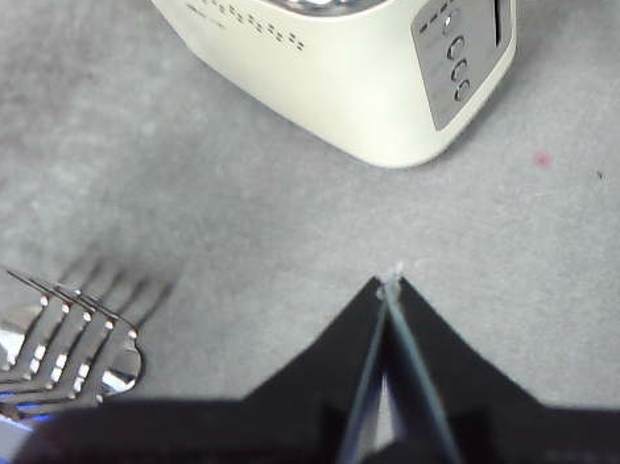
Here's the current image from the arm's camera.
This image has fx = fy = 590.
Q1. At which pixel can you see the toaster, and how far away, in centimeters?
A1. x=347, y=56, 28 cm

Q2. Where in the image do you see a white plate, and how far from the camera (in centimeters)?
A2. not found

